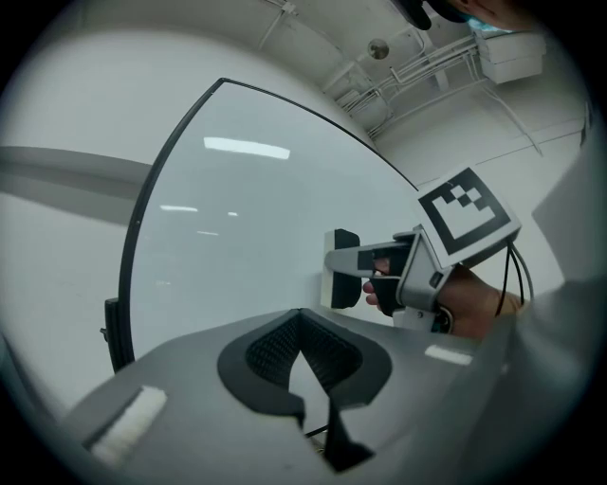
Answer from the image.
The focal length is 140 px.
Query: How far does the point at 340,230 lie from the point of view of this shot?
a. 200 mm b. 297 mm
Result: a
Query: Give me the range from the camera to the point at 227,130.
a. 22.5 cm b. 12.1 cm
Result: a
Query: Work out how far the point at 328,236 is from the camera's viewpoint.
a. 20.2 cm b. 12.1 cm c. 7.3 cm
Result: a
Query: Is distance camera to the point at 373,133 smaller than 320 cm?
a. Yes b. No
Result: a
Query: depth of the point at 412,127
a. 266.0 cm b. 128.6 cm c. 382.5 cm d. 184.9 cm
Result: b
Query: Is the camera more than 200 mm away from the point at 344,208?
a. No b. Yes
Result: b
